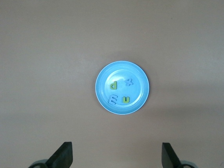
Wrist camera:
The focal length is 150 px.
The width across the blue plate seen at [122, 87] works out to 20.1 centimetres.
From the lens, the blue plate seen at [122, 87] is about 58.3 centimetres away.
